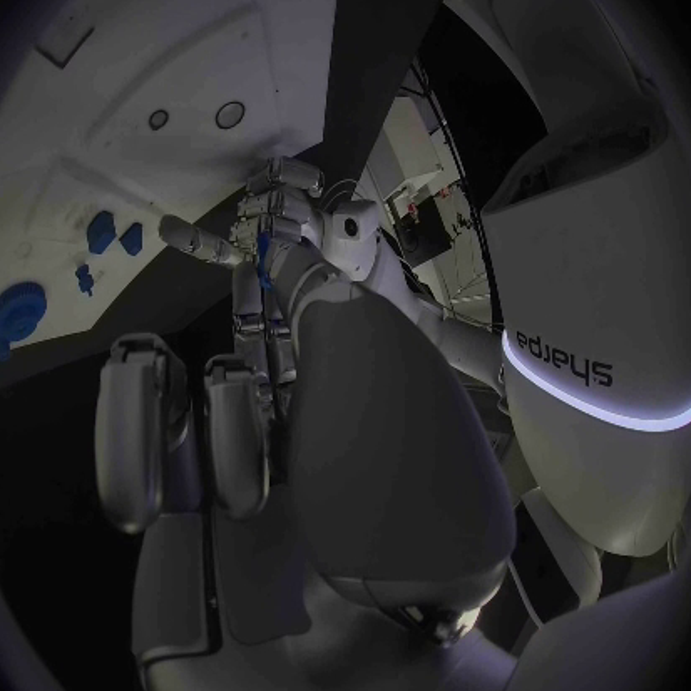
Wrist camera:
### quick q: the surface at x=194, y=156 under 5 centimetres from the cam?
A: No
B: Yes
A

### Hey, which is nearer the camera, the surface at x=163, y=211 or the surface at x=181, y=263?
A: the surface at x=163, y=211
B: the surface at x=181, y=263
A

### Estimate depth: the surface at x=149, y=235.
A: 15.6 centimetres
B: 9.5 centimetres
A

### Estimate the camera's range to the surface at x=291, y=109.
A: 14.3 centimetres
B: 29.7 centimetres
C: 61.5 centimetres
A

